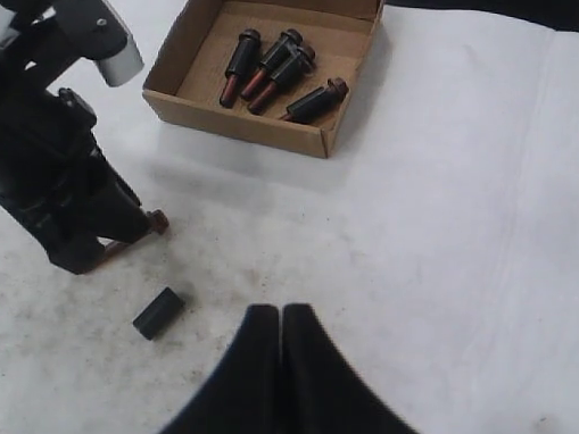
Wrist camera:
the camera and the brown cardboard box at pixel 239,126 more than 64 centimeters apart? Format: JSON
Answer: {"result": false}
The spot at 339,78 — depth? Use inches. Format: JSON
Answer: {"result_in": 17.1}
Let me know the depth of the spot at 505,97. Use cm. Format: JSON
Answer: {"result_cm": 42.7}
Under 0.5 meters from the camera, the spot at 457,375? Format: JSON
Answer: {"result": true}
